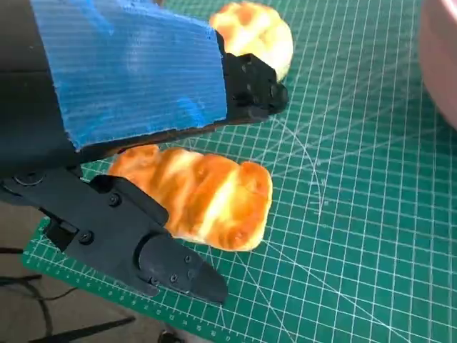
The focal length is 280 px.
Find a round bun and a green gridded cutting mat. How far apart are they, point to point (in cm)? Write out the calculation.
Round bun: at (258, 43), depth ≈ 21.6 cm
Green gridded cutting mat: at (357, 250), depth ≈ 17.9 cm
Gap across the image ≈ 16.2 cm
Depth gap = 21.6 − 17.9 = 3.7 cm
Distance = √(gap across the image² + depth gap²) = √(16.2² + 3.7²) = 16.6 cm
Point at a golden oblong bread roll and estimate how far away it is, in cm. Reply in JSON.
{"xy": [196, 195], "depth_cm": 16.8}
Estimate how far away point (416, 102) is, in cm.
21.6
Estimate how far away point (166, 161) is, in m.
0.18
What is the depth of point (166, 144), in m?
0.24
